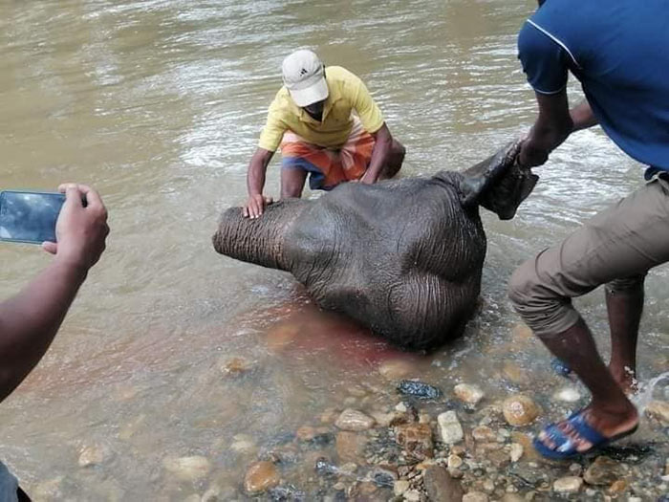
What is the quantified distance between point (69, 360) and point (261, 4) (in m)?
8.68

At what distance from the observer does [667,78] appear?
205 cm

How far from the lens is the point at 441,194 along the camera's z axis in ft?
12.1

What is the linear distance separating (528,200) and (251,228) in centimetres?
184

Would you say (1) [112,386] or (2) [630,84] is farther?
(1) [112,386]

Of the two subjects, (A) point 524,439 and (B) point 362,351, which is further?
(B) point 362,351

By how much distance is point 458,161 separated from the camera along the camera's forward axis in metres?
5.71

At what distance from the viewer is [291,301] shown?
169 inches

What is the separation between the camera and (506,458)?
2.84 meters

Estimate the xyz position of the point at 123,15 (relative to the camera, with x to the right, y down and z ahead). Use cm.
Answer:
(-324, -362, 1186)

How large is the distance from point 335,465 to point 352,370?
2.28 ft

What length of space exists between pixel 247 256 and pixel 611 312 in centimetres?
208

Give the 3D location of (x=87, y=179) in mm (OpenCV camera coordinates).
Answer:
(-1963, -569, 6121)

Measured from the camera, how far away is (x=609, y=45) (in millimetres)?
2031

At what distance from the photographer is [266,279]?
14.9 ft

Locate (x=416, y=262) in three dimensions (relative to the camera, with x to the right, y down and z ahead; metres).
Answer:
(0.38, 0.05, 3.56)

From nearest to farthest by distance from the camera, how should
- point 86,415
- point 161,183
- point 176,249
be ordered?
point 86,415 < point 176,249 < point 161,183

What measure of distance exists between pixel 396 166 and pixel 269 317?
1.87 meters

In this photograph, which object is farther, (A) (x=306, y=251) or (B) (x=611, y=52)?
(A) (x=306, y=251)

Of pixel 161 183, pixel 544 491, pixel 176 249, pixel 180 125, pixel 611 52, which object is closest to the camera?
pixel 611 52

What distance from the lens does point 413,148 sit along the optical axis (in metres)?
6.05

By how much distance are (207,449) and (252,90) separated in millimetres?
5218

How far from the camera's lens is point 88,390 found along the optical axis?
3662 mm
